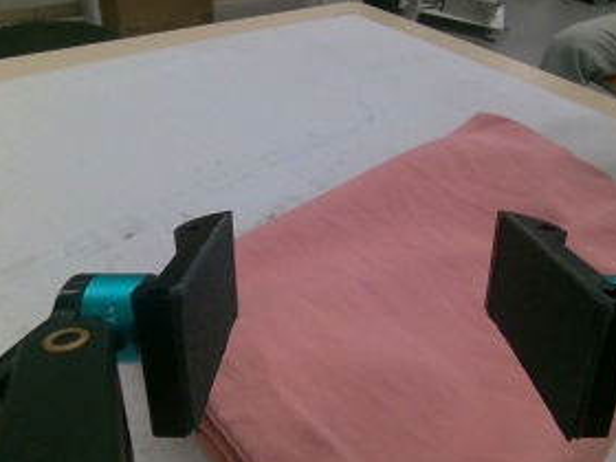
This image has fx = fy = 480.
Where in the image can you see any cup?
I can't tell, because I don't see any cup.

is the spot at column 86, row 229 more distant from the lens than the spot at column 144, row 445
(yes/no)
Yes.

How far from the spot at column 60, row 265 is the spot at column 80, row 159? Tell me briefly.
It comes to 3.6 inches.

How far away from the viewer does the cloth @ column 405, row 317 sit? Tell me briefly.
Looks like 8.8 inches.

